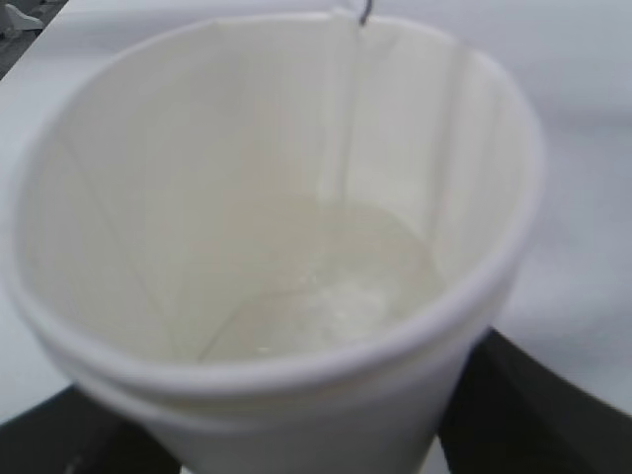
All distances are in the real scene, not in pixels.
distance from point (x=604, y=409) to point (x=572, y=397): 0.4 cm
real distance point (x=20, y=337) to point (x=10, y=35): 263.1 cm
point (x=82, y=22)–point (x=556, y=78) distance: 41.8 cm
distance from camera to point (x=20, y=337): 19.3 cm
